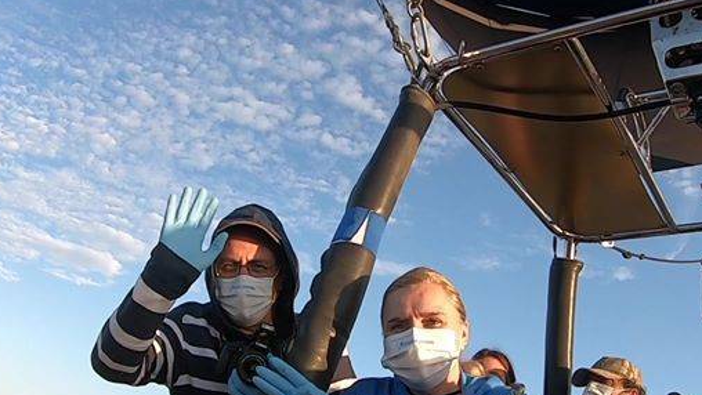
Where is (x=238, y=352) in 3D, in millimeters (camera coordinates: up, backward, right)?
(-255, -1291, -185)

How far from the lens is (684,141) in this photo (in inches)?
143

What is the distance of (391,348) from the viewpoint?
1489 millimetres

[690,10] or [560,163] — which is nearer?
[690,10]

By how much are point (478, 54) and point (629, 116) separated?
996 millimetres

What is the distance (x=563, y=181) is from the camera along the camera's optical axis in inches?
154

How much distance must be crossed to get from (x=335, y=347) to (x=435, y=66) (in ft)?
3.80

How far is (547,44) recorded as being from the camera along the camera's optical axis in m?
2.66

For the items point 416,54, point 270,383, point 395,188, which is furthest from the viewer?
point 416,54

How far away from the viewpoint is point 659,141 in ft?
12.1

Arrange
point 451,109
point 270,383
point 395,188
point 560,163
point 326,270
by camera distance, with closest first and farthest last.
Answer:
point 270,383
point 326,270
point 395,188
point 451,109
point 560,163

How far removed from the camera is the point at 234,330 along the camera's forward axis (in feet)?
5.25

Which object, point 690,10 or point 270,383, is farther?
point 690,10

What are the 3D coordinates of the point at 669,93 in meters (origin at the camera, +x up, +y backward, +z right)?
(0.34, -2.70, 1.06)

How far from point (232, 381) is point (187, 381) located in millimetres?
298

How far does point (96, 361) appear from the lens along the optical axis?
4.57ft

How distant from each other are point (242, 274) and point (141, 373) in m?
0.28

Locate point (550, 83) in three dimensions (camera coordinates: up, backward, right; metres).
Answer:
(0.46, -3.28, 0.81)

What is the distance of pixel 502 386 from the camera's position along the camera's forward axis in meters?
1.52

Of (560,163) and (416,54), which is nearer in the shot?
(416,54)

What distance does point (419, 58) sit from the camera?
251cm

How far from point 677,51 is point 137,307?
1.92m

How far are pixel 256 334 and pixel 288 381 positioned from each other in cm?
45
